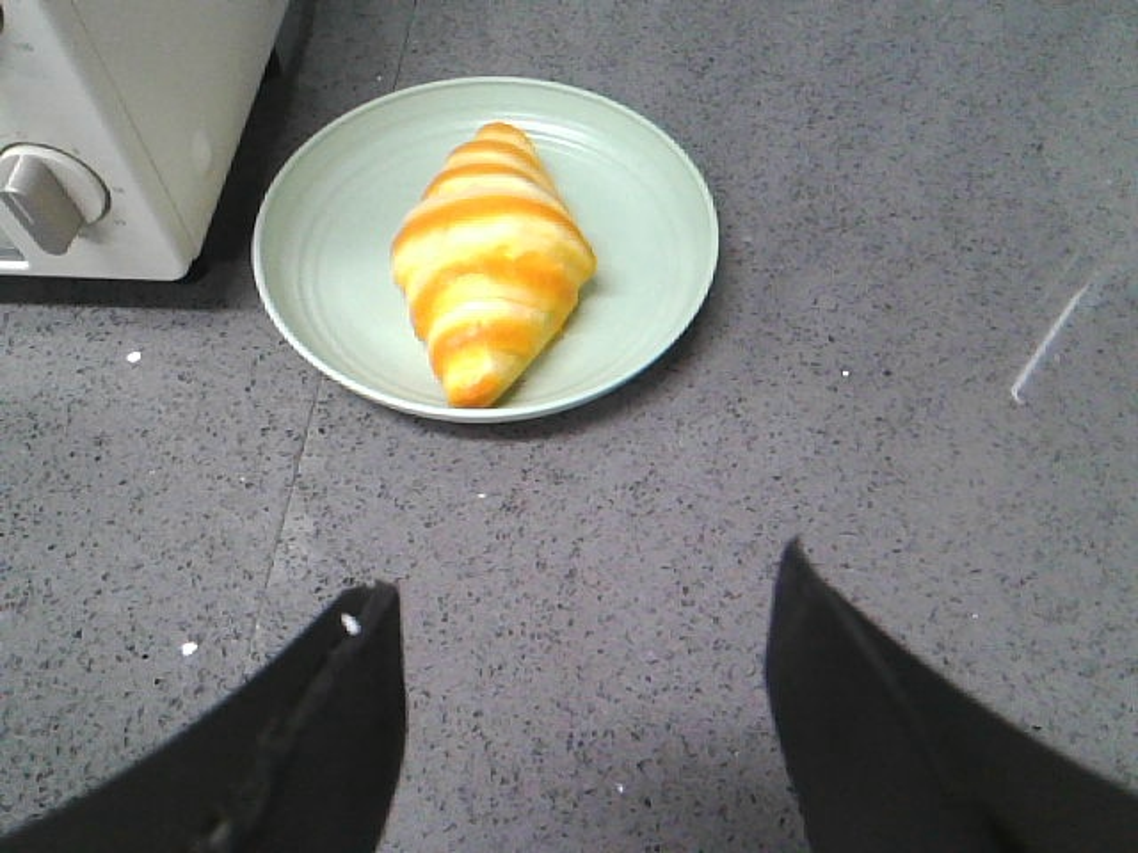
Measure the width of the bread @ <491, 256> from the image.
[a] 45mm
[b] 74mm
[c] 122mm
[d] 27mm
[b] 74mm
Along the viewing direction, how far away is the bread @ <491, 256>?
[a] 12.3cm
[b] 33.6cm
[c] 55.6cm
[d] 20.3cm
[b] 33.6cm
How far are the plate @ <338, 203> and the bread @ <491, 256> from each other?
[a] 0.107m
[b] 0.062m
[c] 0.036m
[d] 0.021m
[a] 0.107m
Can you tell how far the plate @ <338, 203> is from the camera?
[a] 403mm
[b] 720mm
[a] 403mm
